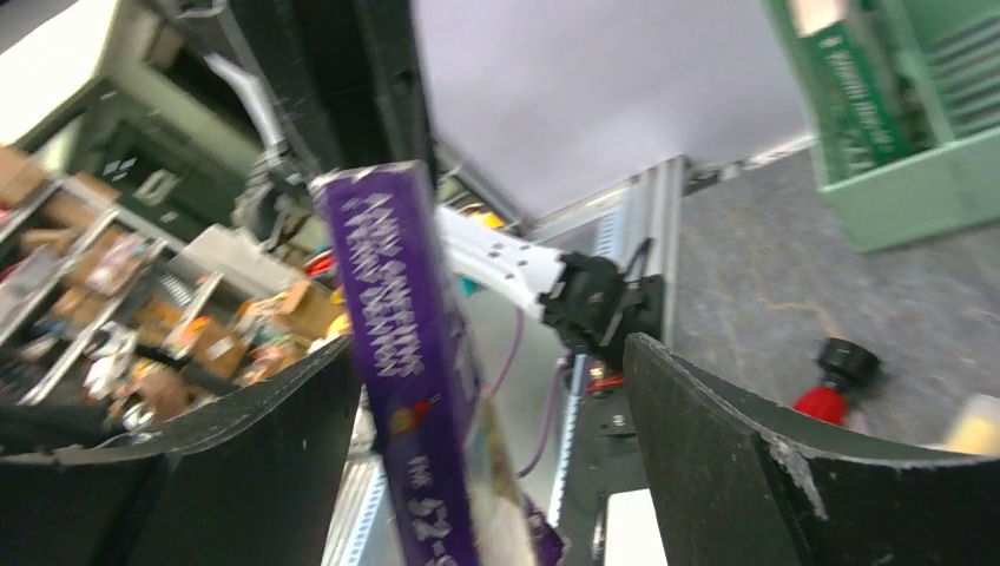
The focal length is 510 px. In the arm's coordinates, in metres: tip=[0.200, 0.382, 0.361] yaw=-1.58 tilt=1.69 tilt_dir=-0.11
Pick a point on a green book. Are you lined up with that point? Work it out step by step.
Green book: at (835, 30)
Spot straight below the gripper: below the picture
Gap right in the picture ≈ 0.186 m
Gap up in the picture ≈ 0.289 m
Picture right, in the arm's axes = (cos(yaw), sin(yaw)) = (cos(-1.58), sin(-1.58)) = (-0.009, -1.000)
Picture up, in the arm's axes = (-sin(yaw), cos(yaw)) = (1.000, -0.009)
Move = gap right × picture right + gap up × picture up = 0.186 × (-0.009, -1.000) + 0.289 × (1.000, -0.009) = (0.287, -0.189) m
Goal = tip + move = (0.200, 0.382) + (0.287, -0.189) = (0.487, 0.193) m
Distance to move = √(0.287² + (-0.189)²) = 0.344 m
Lined up (within 0.02 m)? 0.344 ≥ 0.02, so no
